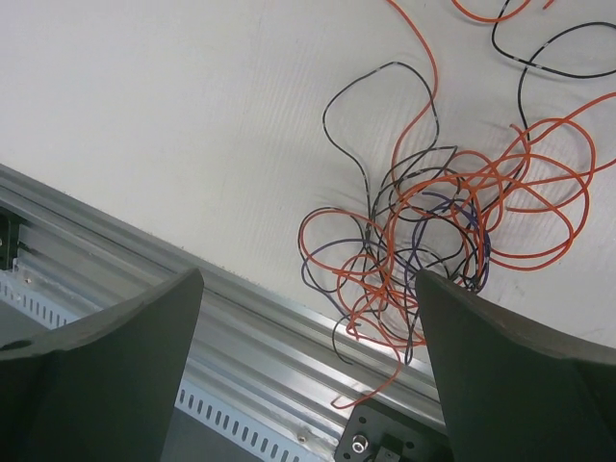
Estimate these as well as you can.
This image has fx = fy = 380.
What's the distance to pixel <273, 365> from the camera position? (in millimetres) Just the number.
339
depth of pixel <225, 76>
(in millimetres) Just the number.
305
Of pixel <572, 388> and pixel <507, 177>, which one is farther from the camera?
pixel <507, 177>
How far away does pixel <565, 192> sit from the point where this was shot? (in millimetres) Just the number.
238
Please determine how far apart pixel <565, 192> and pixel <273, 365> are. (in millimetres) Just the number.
263
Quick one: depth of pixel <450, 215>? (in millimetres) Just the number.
236
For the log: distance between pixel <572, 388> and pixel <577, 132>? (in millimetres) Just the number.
226
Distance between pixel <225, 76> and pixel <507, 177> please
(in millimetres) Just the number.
226
